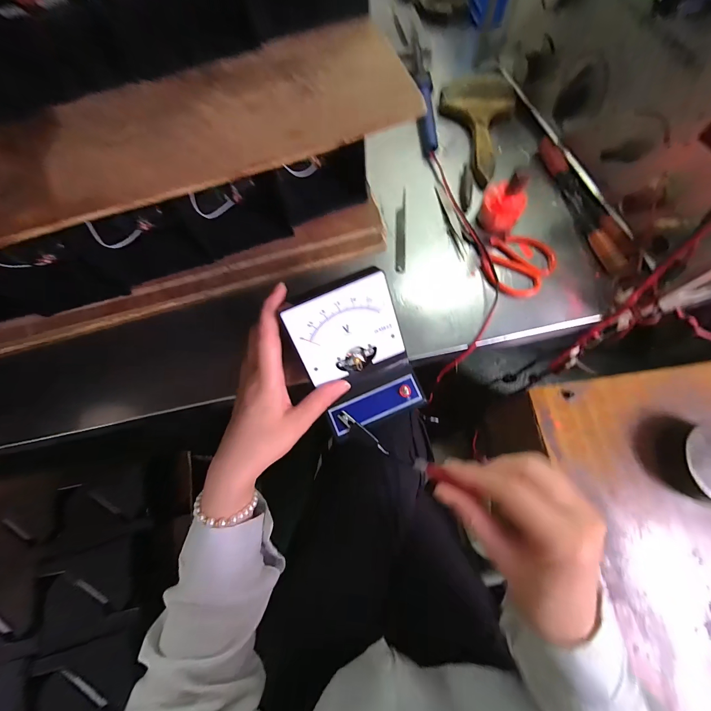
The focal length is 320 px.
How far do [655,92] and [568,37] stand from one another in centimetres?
14.2

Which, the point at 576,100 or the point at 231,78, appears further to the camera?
the point at 576,100

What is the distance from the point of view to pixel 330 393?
0.290m

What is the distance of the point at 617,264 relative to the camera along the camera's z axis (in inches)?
13.48

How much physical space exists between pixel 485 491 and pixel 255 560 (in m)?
0.219

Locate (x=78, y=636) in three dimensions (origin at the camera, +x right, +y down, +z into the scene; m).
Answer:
(-0.368, 0.373, 0.418)

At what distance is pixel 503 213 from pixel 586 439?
30.4 centimetres

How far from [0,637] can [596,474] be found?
81.1 centimetres

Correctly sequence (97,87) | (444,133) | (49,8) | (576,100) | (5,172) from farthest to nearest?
1. (444,133)
2. (576,100)
3. (97,87)
4. (49,8)
5. (5,172)

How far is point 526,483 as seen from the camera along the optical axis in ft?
0.693

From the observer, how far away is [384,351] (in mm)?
295

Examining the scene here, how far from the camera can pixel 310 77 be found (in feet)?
0.857

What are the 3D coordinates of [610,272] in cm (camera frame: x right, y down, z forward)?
(28.3, -9.2, 35.0)

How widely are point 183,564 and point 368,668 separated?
8.89 inches

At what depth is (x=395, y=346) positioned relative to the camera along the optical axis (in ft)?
0.972

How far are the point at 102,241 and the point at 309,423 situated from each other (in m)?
0.275

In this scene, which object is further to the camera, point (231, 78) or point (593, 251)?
point (593, 251)

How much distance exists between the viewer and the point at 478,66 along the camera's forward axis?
468 millimetres

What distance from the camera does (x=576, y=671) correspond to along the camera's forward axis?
0.202 meters

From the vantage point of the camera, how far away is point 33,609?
1.415 ft

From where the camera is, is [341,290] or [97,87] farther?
[97,87]

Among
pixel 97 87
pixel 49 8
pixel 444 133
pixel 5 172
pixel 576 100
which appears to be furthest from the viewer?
pixel 444 133

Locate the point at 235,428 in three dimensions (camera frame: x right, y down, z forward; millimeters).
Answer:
(-100, 61, 262)
